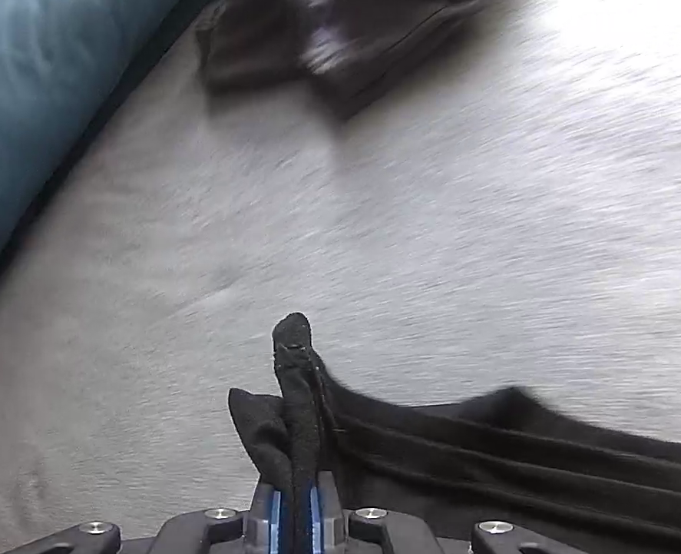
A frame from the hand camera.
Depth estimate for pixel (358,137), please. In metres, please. Depth: 0.356 metres.
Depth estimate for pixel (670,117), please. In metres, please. Depth: 0.262 metres.
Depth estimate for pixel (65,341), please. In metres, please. Depth: 0.377 metres.
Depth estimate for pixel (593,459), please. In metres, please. Depth: 0.188 metres.
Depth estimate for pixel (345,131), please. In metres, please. Depth: 0.365 metres.
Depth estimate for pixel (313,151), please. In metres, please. Depth: 0.367 metres.
